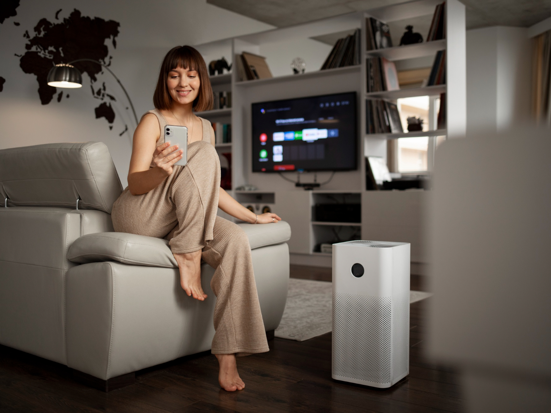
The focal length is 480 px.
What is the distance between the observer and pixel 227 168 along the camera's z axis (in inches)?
213

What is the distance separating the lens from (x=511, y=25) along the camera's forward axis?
6.18m

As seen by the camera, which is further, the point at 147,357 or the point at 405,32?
the point at 405,32

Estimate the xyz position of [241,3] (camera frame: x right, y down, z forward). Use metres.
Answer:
(-0.40, -2.41, 5.73)

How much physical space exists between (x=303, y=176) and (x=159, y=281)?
3370mm

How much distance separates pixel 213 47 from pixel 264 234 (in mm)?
3933

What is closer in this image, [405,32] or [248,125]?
[405,32]

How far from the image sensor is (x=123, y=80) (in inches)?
200

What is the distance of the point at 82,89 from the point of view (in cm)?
470

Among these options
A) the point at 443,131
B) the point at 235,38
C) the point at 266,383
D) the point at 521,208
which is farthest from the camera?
the point at 235,38

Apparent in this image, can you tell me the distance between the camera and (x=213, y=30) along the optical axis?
5876 mm

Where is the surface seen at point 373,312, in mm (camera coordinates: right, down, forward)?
(302, 328, 1486)

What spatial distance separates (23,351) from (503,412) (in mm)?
1864

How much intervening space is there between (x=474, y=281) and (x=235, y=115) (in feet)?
16.0

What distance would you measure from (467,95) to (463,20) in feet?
8.30

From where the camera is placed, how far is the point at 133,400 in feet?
4.76

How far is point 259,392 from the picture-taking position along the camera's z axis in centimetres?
152

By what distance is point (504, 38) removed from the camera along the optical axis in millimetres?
6207

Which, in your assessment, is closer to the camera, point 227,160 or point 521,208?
point 521,208

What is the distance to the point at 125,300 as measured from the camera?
1509 millimetres

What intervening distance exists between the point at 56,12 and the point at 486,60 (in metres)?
5.06

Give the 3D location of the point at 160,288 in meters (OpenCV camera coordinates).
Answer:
(-0.38, 0.27, 1.62)

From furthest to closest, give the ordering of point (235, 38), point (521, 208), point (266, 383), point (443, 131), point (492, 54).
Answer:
1. point (492, 54)
2. point (235, 38)
3. point (443, 131)
4. point (266, 383)
5. point (521, 208)
